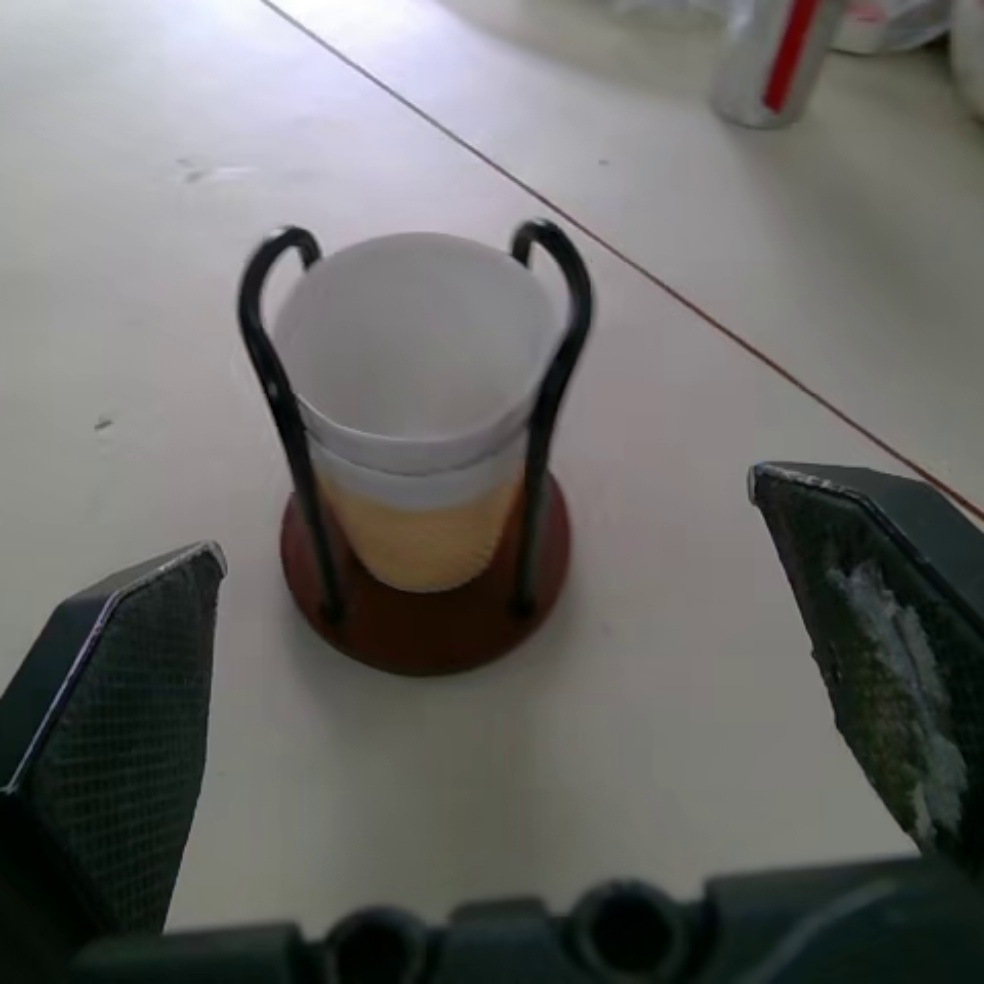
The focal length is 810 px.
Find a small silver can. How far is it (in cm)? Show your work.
Location: (780, 39)
Endpoints: (726, 48), (818, 67)
Apparent size = √((818 − 726)² + (67 − 48)²) = 94 px
Physical size ≈ 4.5 cm
Distance = focal length × physical size / apparent size = 810 × 4.5 / 94 = 38.8 cm
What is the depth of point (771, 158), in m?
0.400
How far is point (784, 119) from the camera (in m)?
0.408
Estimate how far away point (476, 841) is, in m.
0.228
